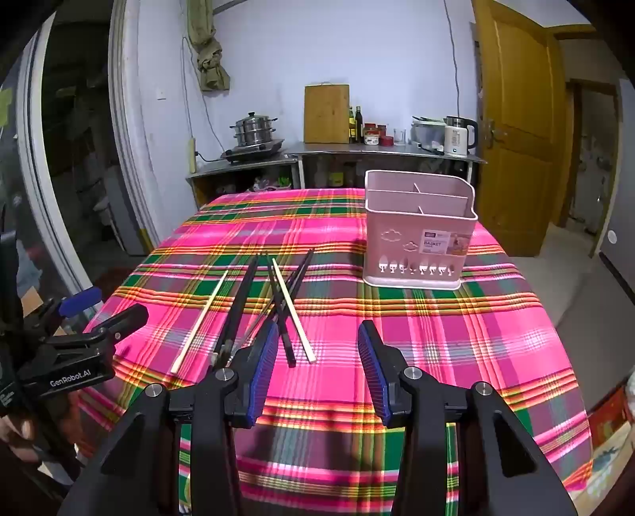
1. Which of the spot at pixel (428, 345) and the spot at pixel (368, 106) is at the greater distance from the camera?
The spot at pixel (368, 106).
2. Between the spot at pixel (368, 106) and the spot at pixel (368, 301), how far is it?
Around 1.63m.
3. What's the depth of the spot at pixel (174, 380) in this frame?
Around 0.23m.
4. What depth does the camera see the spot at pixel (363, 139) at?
Around 1.49m.
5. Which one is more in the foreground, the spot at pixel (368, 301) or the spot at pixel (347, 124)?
The spot at pixel (368, 301).
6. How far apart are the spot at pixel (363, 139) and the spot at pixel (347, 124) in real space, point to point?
Around 0.16m.
